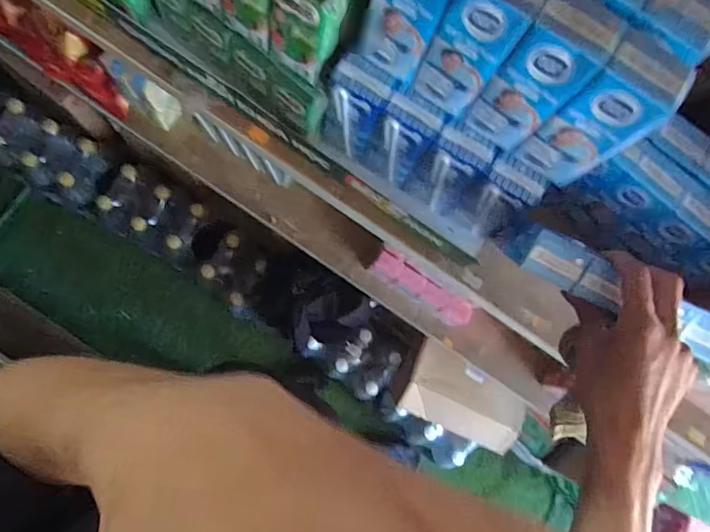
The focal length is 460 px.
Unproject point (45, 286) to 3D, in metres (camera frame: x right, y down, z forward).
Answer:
(-0.935, 0.064, 1.374)

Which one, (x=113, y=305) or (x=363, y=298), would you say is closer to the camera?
(x=363, y=298)

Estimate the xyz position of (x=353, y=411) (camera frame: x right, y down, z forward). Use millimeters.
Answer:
(-6, 427, 1346)

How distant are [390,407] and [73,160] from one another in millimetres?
971

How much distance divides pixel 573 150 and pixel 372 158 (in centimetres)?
19.0

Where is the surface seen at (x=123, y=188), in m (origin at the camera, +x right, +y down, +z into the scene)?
(-0.543, -0.180, 1.077)

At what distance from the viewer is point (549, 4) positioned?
289 mm

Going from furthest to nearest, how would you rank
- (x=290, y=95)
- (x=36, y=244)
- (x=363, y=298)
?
(x=36, y=244), (x=363, y=298), (x=290, y=95)

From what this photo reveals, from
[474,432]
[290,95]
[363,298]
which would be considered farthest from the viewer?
[474,432]

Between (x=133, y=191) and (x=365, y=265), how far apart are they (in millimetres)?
595

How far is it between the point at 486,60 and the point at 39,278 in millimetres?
1484

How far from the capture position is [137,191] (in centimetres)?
108.2

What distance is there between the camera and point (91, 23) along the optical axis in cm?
48.7

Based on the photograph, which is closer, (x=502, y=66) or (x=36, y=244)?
(x=502, y=66)

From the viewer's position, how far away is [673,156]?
42.7cm

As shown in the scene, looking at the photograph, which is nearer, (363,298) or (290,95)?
(290,95)

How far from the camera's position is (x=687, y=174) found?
0.426m

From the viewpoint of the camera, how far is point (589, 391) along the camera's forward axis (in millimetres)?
386

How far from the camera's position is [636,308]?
359mm

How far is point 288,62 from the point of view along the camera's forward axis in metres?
0.408

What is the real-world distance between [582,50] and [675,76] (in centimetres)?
5.7

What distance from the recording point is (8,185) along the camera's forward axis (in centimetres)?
134.2

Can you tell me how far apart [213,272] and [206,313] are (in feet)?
1.046
